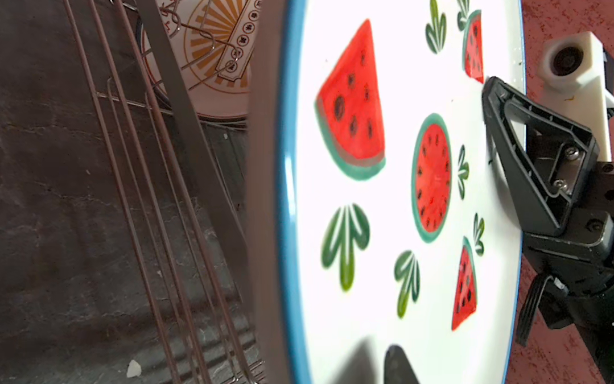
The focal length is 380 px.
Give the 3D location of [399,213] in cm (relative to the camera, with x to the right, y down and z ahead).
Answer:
(2.7, 0.5, 11.0)

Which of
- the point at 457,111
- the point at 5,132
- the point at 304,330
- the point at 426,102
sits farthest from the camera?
the point at 5,132

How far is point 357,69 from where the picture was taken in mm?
84

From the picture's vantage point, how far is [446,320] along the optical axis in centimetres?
14.5

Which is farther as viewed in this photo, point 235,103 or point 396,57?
point 235,103

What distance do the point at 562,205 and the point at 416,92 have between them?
0.434 feet

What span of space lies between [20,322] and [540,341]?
77.2 cm

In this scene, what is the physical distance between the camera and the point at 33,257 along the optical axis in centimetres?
22.5

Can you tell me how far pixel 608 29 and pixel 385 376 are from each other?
0.87m

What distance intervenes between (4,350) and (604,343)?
13.57 inches

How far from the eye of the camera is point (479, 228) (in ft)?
0.57

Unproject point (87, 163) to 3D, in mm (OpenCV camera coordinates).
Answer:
(-147, -20, 276)

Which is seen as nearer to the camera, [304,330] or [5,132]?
[304,330]

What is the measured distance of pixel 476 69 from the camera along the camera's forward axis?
16.2 cm

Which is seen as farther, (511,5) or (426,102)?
(511,5)

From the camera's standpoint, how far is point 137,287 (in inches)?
10.45

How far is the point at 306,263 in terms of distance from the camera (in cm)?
7.0

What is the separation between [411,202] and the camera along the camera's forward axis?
11.7cm

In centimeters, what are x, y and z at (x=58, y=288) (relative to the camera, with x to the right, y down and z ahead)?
(-13.2, 4.7, 22.8)

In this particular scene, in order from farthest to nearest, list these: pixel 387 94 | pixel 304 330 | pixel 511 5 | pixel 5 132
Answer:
pixel 5 132 > pixel 511 5 > pixel 387 94 > pixel 304 330

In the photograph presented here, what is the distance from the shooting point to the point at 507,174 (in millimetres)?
189

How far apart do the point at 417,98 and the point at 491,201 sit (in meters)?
0.10

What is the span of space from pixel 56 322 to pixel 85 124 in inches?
5.18
